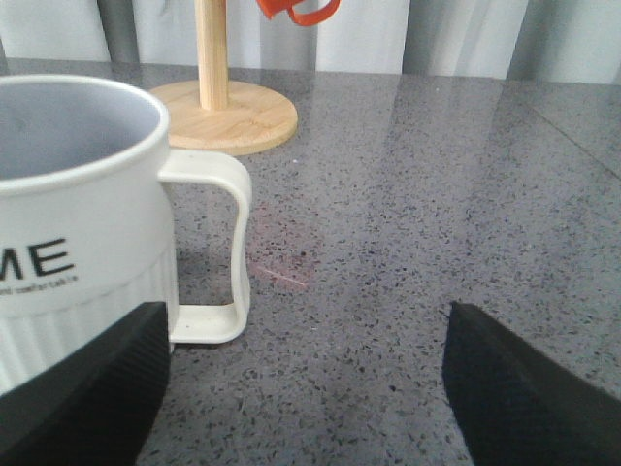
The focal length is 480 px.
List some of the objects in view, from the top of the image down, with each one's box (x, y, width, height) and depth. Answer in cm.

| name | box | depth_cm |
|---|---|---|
| wooden mug holder | [150, 0, 148, 155] | 37.5 |
| white mug | [0, 75, 251, 319] | 11.2 |

